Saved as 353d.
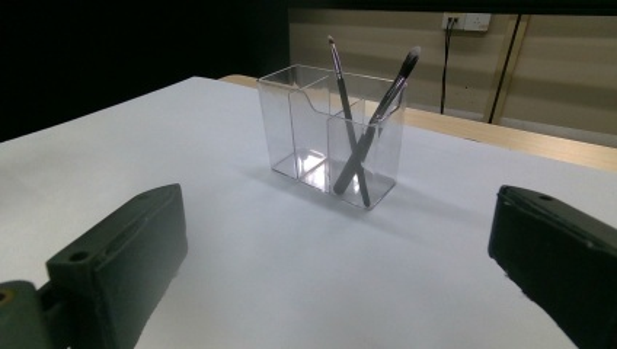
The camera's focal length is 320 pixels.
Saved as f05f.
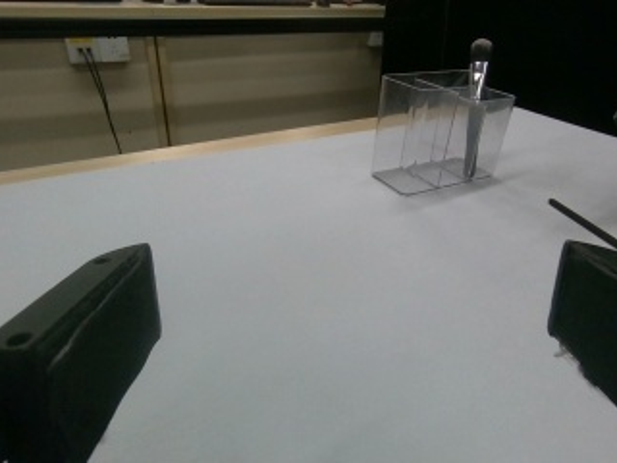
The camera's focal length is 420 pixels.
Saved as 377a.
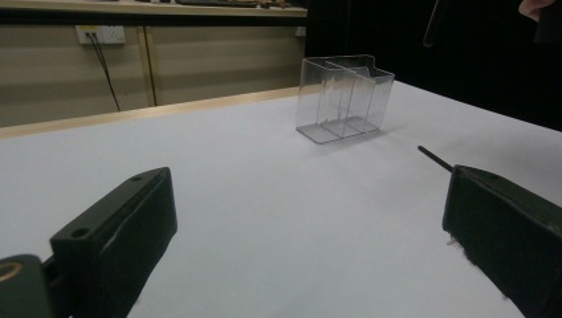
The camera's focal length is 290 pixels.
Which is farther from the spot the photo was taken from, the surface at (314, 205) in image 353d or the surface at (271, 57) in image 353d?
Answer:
the surface at (271, 57) in image 353d
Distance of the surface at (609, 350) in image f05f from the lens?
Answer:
77 mm
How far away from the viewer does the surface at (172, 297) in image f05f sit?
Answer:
265 mm
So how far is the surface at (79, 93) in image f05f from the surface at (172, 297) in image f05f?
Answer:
1302 mm
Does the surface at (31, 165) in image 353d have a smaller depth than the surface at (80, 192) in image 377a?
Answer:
no
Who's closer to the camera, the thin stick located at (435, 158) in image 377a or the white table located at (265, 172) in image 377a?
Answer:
the white table
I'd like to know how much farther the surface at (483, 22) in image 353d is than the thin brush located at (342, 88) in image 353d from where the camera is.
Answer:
936 mm
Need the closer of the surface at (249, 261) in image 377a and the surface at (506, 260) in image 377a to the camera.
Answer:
the surface at (506, 260) in image 377a
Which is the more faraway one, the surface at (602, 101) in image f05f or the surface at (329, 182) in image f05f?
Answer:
the surface at (602, 101) in image f05f
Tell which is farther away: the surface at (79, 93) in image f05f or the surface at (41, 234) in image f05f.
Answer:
the surface at (79, 93) in image f05f
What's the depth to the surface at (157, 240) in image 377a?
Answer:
79 mm
